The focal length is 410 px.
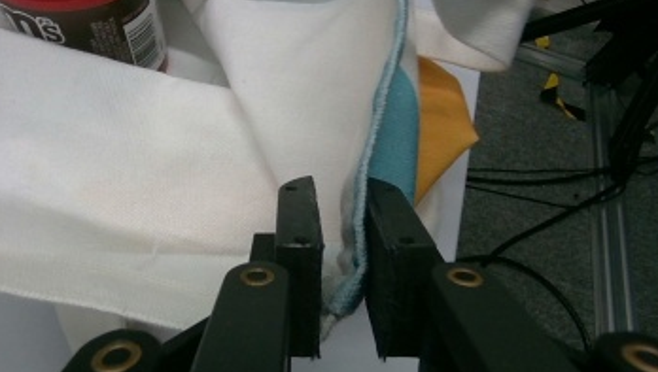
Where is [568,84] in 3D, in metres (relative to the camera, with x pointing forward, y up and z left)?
(1.220, 0.293, -0.683)

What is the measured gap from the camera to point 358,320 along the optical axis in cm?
16.1

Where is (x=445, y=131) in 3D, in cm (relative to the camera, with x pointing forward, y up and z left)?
(16.7, 2.2, -4.6)

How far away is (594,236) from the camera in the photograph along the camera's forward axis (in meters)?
0.98

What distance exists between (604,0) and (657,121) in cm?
38.0

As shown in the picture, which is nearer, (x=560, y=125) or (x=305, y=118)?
(x=305, y=118)

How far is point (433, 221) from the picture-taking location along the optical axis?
0.18 meters

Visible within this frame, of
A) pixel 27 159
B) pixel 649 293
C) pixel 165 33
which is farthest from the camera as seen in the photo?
pixel 649 293

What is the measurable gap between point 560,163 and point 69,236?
1154mm

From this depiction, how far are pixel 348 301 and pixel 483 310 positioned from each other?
3.1 centimetres

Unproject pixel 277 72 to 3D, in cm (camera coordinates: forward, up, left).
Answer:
(16.2, 4.5, 2.1)

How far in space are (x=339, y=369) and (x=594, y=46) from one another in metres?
1.48

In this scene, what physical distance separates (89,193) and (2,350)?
6.2cm

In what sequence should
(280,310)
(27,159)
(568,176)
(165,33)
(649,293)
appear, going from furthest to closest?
(568,176) > (649,293) > (165,33) > (27,159) > (280,310)

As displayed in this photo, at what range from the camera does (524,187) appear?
1016 millimetres

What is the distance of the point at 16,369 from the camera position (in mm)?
131

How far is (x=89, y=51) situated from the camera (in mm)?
164

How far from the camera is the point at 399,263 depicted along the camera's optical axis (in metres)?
0.07

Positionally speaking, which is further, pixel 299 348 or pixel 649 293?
pixel 649 293

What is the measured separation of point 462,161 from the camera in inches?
8.18

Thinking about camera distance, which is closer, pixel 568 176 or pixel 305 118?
pixel 305 118

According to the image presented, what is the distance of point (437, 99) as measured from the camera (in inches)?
6.72

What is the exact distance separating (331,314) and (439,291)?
28 mm
